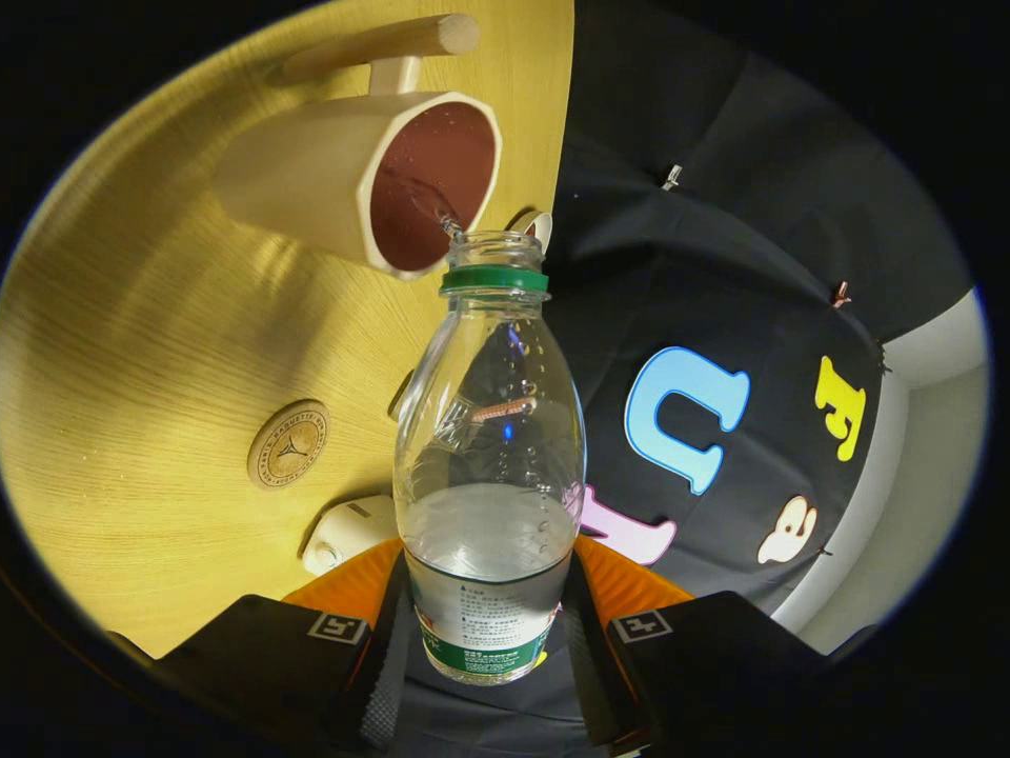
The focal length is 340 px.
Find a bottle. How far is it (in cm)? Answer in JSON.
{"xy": [488, 459], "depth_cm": 9.3}
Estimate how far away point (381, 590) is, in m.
0.093
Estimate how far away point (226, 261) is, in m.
0.140
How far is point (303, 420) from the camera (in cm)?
26.4
